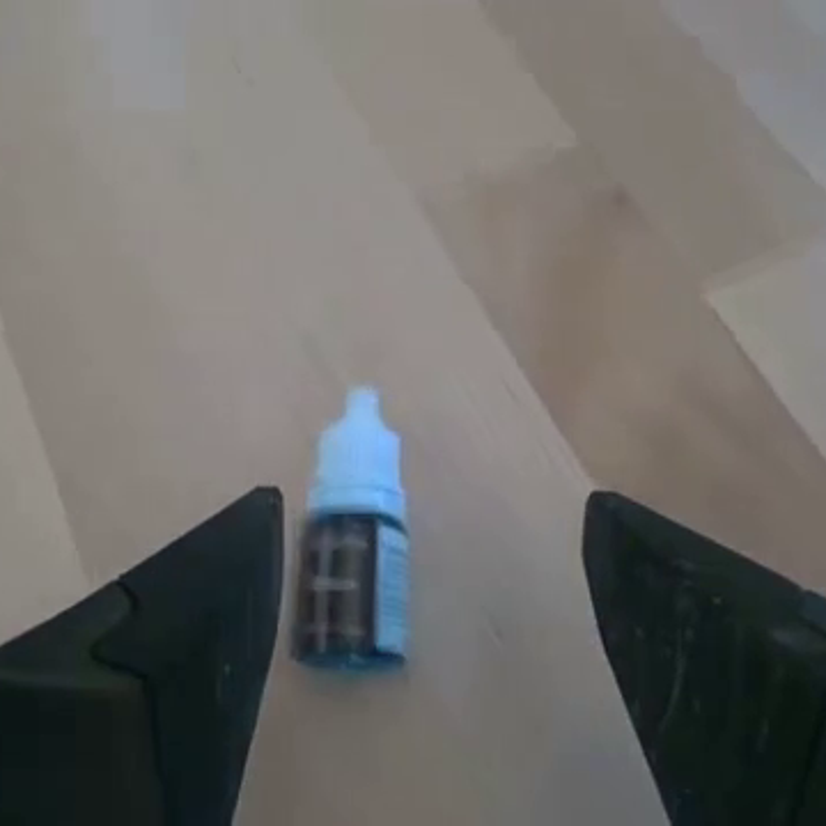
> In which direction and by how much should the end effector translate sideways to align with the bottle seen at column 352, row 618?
0.013 meters left
